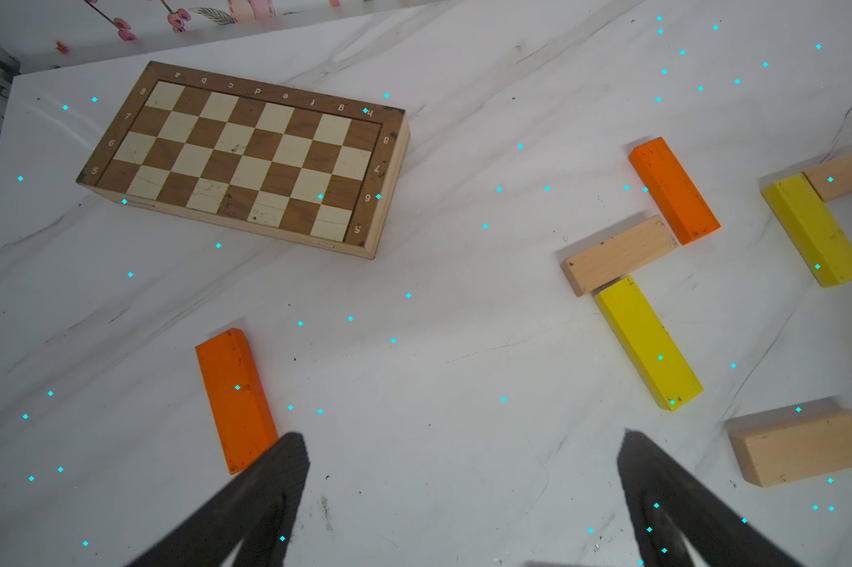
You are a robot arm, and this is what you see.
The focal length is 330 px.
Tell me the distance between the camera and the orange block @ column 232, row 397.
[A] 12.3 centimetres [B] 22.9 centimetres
[B]
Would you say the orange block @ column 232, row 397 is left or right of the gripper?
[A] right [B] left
[B]
